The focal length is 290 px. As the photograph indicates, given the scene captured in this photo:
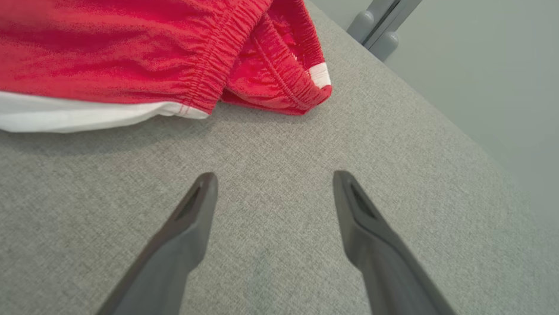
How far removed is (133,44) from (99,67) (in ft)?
0.064

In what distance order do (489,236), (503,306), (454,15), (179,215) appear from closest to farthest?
1. (179,215)
2. (503,306)
3. (489,236)
4. (454,15)

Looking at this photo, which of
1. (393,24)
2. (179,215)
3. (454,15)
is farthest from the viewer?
(393,24)

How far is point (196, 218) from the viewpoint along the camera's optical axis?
0.084m

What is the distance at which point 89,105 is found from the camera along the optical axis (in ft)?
0.449

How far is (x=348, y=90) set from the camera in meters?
0.264

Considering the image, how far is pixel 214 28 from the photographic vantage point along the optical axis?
15.3cm

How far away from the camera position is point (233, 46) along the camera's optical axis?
0.515ft

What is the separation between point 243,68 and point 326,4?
22.88 inches

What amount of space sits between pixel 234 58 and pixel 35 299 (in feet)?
0.488

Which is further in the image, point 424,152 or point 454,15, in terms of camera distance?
point 454,15

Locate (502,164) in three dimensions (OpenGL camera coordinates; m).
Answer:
(0.486, -0.014, -0.652)

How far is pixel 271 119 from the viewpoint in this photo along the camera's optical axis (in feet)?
0.690

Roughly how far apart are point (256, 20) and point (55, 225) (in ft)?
0.488

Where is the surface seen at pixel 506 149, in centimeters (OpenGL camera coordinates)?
(47.8, 1.6, -63.1)

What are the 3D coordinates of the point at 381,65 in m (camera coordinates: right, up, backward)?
(0.109, 0.098, -0.319)

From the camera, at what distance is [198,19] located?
14.8cm

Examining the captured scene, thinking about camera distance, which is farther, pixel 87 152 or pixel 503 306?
pixel 503 306

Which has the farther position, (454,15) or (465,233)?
(454,15)

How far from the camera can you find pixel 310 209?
190 mm

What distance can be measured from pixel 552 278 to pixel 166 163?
1.118 ft

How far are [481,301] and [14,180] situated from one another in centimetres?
30.3

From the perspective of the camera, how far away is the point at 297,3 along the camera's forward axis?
0.652 ft
